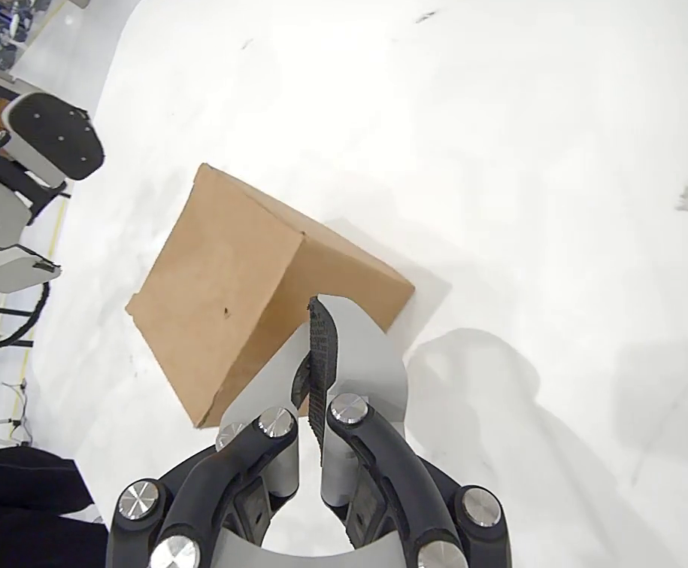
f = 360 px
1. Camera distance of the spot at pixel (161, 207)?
355 millimetres
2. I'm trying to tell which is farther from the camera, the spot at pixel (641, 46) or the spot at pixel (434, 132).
the spot at pixel (434, 132)
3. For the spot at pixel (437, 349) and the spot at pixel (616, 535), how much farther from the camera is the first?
52 millimetres
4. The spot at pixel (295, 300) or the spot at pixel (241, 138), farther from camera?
the spot at pixel (241, 138)
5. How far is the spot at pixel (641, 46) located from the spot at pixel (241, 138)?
251 millimetres
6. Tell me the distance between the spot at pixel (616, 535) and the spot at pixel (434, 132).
182 millimetres
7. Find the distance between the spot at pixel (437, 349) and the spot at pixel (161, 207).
315 millimetres
